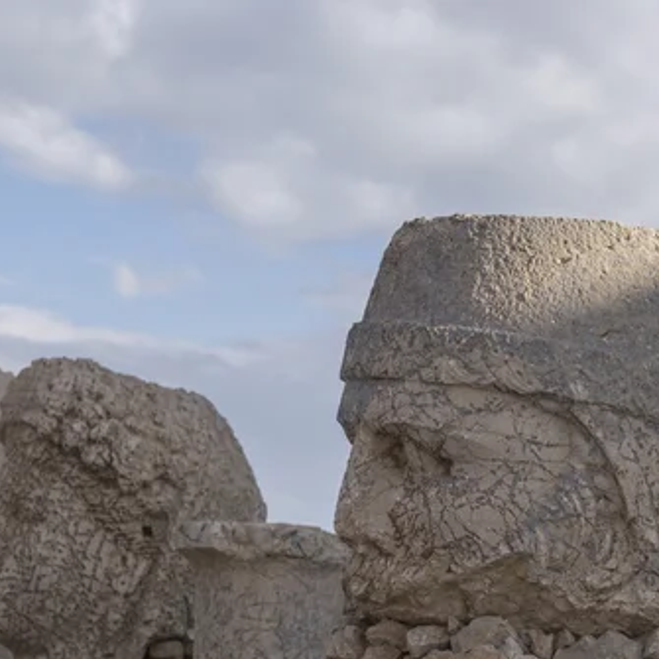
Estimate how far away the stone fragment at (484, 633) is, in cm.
576.6
